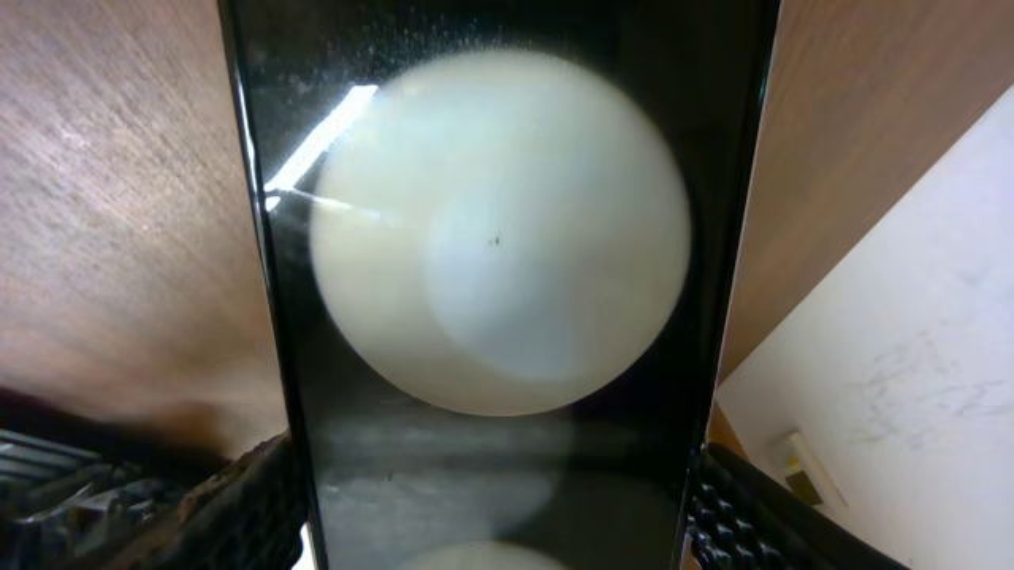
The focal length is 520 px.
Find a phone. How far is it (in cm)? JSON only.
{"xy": [498, 143], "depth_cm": 7.1}
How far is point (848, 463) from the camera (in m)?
0.720
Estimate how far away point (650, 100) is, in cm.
7.0
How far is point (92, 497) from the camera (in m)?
0.404
